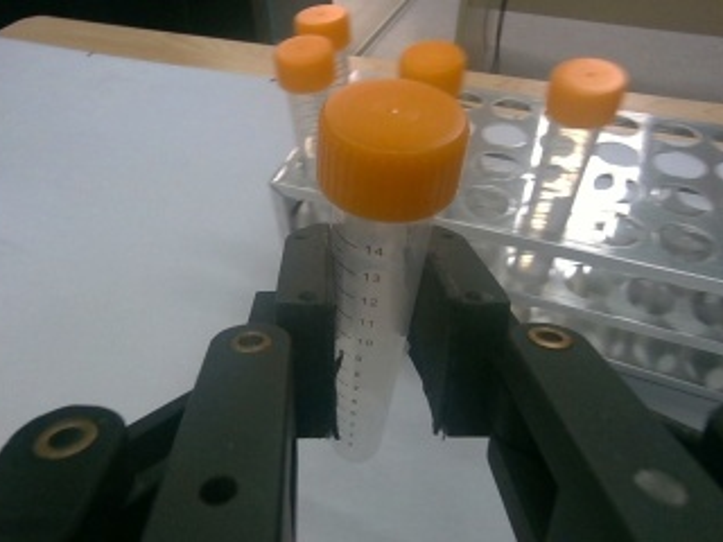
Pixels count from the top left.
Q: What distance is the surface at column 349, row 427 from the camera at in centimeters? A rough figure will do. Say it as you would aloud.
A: Twelve centimetres.
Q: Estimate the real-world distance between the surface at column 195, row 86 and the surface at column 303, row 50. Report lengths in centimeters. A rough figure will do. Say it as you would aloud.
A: Twenty-nine centimetres.
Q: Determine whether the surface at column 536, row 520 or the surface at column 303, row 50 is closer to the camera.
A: The surface at column 536, row 520.
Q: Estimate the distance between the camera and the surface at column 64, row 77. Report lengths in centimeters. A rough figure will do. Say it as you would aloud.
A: Forty-three centimetres.
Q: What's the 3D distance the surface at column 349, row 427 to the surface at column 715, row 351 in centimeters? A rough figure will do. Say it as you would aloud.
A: Fifteen centimetres.
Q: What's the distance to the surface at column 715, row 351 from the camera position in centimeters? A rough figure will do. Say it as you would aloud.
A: Nineteen centimetres.
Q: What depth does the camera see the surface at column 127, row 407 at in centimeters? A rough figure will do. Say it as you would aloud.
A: Twenty-two centimetres.
